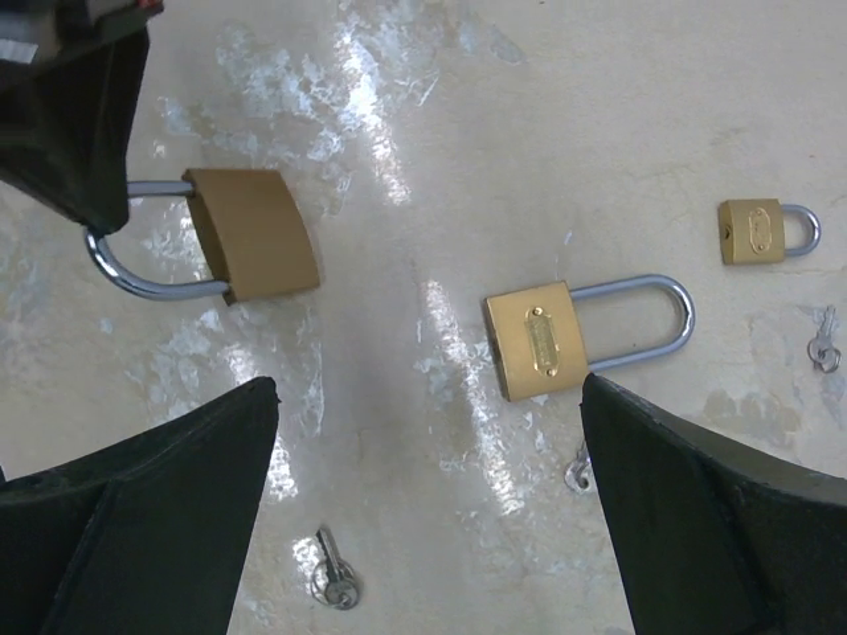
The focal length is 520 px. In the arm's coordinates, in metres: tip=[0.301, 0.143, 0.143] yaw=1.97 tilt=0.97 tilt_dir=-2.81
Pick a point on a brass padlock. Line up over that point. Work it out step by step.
Brass padlock: pixel (253, 237)
Where the gripper would land: (408, 380)
Offset right in the image ≈ -0.076 m
Offset up in the image ≈ 0.068 m
Image right, in the arm's axes = (cos(yaw), sin(yaw)) = (cos(1.97), sin(1.97)) = (-0.389, 0.921)
Image up, in the arm's axes = (-sin(yaw), cos(yaw)) = (-0.921, -0.389)
Move = offset right × image right + offset up × image up = -0.076 × (-0.389, 0.921) + 0.068 × (-0.921, -0.389) = (-0.033, -0.096) m
Target = tip + move = (0.301, 0.143) + (-0.033, -0.096) = (0.268, 0.047) m
Distance to move = √((-0.033)² + (-0.096)²) = 0.102 m
Lined up before the move (within 0.02 m)? 0.102 ≥ 0.02, so no
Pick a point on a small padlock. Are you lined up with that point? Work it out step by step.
Small padlock: pixel (755, 229)
Where the gripper would land: (408, 380)
Offset right in the image ≈ 0.194 m
Offset up in the image ≈ 0.084 m
Image right, in the arm's axes = (cos(yaw), sin(yaw)) = (cos(1.97), sin(1.97)) = (-0.389, 0.921)
Image up, in the arm's axes = (-sin(yaw), cos(yaw)) = (-0.921, -0.389)
Move = offset right × image right + offset up × image up = 0.194 × (-0.389, 0.921) + 0.084 × (-0.921, -0.389) = (-0.153, 0.146) m
Target = tip + move = (0.301, 0.143) + (-0.153, 0.146) = (0.148, 0.289) m
Distance to move = √((-0.153)² + 0.146²) = 0.211 m
Lined up (within 0.02 m)? 0.211 ≥ 0.02, so no
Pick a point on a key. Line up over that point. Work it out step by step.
Key: pixel (823, 341)
Where the gripper would land: (408, 380)
Offset right in the image ≈ 0.243 m
Offset up in the image ≈ 0.022 m
Image right, in the arm's axes = (cos(yaw), sin(yaw)) = (cos(1.97), sin(1.97)) = (-0.389, 0.921)
Image up, in the arm's axes = (-sin(yaw), cos(yaw)) = (-0.921, -0.389)
Move = offset right × image right + offset up × image up = 0.243 × (-0.389, 0.921) + 0.022 × (-0.921, -0.389) = (-0.115, 0.215) m
Target = tip + move = (0.301, 0.143) + (-0.115, 0.215) = (0.186, 0.358) m
Distance to move = √((-0.115)² + 0.215²) = 0.244 m
Lined up before the move (within 0.02 m)? 0.244 ≥ 0.02, so no
